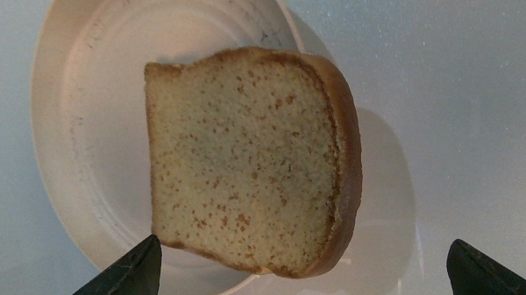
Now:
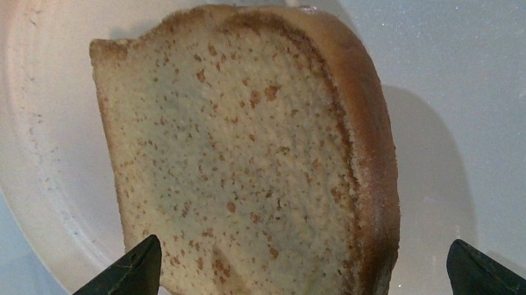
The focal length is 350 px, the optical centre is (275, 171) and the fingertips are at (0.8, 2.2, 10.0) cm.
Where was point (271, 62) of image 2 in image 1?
[291, 82]
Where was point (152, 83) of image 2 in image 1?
[200, 94]
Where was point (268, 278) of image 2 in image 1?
[279, 219]
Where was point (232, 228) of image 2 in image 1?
[254, 190]
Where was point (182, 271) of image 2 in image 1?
[208, 230]
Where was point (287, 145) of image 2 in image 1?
[298, 131]
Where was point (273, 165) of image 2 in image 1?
[288, 144]
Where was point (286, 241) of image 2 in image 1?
[293, 191]
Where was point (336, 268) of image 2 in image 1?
[324, 202]
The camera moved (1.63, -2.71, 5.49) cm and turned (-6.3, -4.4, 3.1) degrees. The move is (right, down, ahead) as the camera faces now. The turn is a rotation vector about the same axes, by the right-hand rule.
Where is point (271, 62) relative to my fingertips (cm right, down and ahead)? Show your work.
Same point in image 1: (291, 82)
Lens distortion: small
With the camera's turn undone = (291, 82) rotated by (6.3, 4.4, -3.1) degrees = (313, 37)
Parallax in x = 313 - 271 = 42 px
Pixels from centre = 313 - 275 = 38 px
Depth = (focal length × move right - pixels from centre × move ahead) / parallax = (350 × 1.63 - 38 × 5.49) / 42 = (570.5 - 208.62) / 42 = 361.88 / 42 = 8.6 cm
Right of the camera = (x - centre x) × depth / focal length = (271 - 275) × 8.6 / 350 = -0.1 cm
Down from the camera = (y - centre y) × depth / focal length = (62 - 171) × 8.6 / 350 = -2.7 cm
Offset = (right, down, depth) - fingertips = (-0.1, -2.7, 8.6) - (0.8, 2.2, 10.0) = (-0.9, -4.9, -1.4) cm
Would closing now pinch that exact spot? no
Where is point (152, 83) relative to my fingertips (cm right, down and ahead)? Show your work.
Same point in image 1: (200, 94)
Lens distortion: small
With the camera's turn undone = (200, 94) rotated by (6.3, 4.4, -3.1) degrees = (221, 57)
Parallax in x = 221 - 152 = 69 px
Pixels from centre = 221 - 275 = -54 px
Depth = (focal length × move right - pixels from centre × move ahead) / parallax = (350 × 1.63 - (-54) × 5.49) / 69 = (570.5 - (-296.46)) / 69 = 866.96 / 69 = 12.6 cm
Right of the camera = (x - centre x) × depth / focal length = (152 - 275) × 12.6 / 350 = -4.4 cm
Down from the camera = (y - centre y) × depth / focal length = (83 - 171) × 12.6 / 350 = -3.2 cm
Offset = (right, down, depth) - fingertips = (-4.4, -3.2, 12.6) - (0.8, 2.2, 10.0) = (-5.2, -5.4, 2.6) cm
Would closing now pinch that exact spot? no
